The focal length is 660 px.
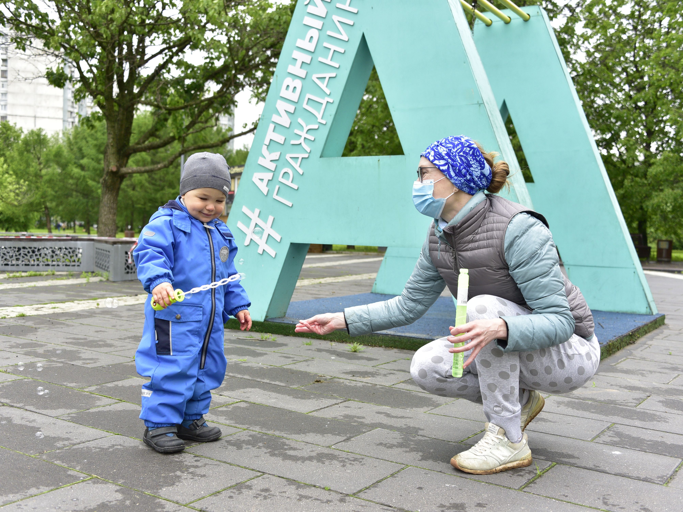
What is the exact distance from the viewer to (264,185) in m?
7.23

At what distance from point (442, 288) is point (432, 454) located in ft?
2.78

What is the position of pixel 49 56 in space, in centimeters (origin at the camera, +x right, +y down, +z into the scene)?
(-861, -589, 1947)

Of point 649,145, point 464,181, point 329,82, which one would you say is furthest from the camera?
point 649,145

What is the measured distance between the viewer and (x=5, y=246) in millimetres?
14913

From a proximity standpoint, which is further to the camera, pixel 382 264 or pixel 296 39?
pixel 382 264

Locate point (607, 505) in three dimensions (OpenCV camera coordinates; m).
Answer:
(1.10, 1.03, 2.73)

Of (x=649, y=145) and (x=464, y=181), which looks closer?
(x=464, y=181)

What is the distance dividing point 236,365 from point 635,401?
9.92 feet

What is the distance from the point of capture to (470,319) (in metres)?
2.93

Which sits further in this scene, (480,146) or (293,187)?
(293,187)

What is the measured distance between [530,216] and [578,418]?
173 cm

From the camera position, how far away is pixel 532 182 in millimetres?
10644

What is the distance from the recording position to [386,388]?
4746mm

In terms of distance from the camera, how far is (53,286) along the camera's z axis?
1175 cm

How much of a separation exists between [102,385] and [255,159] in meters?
3.47

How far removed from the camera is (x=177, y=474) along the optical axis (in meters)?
2.98

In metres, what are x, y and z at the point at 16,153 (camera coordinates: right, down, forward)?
(-26.20, -8.24, 53.09)

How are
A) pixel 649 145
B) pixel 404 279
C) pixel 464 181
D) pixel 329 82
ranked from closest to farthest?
pixel 464 181
pixel 329 82
pixel 404 279
pixel 649 145

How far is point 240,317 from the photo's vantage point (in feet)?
11.6

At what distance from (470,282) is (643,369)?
336cm

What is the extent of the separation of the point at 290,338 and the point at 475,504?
426 cm

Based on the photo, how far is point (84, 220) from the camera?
51820 mm
